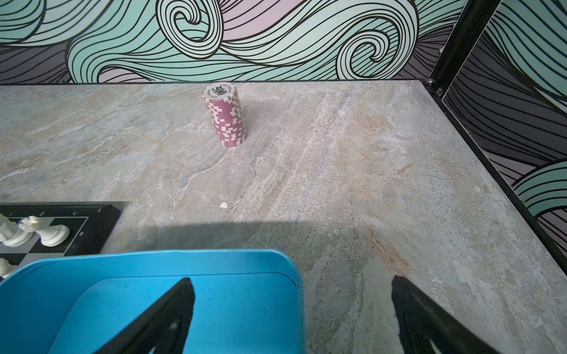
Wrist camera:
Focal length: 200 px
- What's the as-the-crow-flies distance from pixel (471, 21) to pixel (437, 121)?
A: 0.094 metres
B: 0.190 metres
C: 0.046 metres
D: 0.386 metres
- B
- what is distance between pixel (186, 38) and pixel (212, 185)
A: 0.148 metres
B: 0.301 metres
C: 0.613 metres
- B
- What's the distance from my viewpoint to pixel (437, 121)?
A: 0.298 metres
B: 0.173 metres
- A
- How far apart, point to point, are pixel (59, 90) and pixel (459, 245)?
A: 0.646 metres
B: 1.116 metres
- A
